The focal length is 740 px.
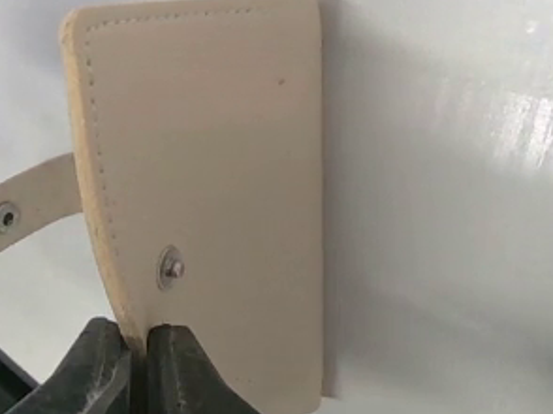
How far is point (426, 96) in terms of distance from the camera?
0.162 m

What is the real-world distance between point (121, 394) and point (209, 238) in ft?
0.158

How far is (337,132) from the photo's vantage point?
0.177 m

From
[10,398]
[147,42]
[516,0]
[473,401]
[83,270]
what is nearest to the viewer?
[147,42]

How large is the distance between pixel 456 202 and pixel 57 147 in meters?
0.143

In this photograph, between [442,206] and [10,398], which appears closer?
[442,206]

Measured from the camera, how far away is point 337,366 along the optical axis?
0.635 feet

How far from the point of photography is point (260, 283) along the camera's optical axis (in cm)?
15.9

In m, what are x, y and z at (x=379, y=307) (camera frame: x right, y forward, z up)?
(0.024, 0.181, -0.024)

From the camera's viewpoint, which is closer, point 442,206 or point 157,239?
point 157,239

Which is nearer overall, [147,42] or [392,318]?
[147,42]

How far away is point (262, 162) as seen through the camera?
0.152m

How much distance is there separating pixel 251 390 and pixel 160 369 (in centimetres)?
6.0

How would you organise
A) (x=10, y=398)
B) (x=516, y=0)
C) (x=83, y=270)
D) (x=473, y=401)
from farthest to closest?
(x=10, y=398), (x=83, y=270), (x=473, y=401), (x=516, y=0)

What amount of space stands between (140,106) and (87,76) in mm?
12

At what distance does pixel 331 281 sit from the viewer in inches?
7.43

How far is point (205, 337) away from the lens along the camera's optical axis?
0.147m

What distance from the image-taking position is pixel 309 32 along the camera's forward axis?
0.536 feet

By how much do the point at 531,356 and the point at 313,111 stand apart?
0.069 meters

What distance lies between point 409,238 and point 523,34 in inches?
1.93

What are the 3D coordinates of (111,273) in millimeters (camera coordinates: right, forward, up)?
(-28, 122, -11)

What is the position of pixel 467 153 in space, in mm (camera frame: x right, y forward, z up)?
(38, 160, 11)

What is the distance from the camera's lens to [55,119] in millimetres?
247
